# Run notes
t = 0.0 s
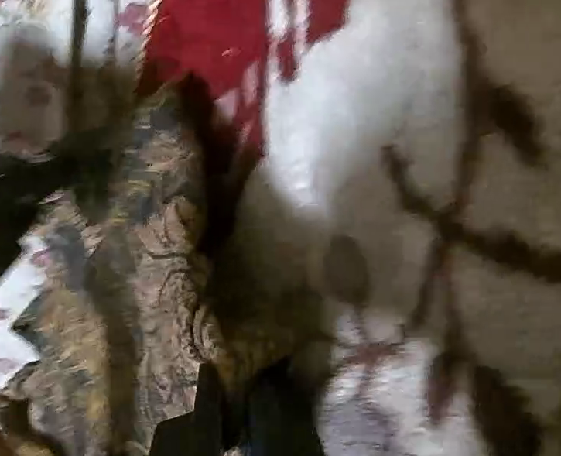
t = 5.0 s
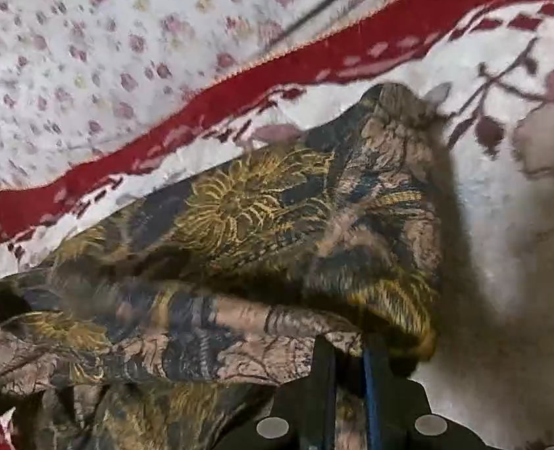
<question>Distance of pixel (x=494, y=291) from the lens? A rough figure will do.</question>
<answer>0.16 metres.</answer>
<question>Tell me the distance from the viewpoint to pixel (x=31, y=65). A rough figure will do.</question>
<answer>0.60 metres.</answer>
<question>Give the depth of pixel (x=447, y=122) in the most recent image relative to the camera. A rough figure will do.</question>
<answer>0.24 metres.</answer>
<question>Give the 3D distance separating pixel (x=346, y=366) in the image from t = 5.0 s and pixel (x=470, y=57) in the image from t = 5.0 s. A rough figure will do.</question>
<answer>0.25 metres.</answer>
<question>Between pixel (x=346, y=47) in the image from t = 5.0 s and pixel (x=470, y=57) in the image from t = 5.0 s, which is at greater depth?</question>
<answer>Pixel (x=346, y=47) in the image from t = 5.0 s.</answer>
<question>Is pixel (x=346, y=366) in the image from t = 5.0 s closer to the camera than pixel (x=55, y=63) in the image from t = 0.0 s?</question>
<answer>Yes.</answer>
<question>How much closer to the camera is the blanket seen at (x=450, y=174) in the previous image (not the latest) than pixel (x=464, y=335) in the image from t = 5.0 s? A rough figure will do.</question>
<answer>0.05 metres.</answer>
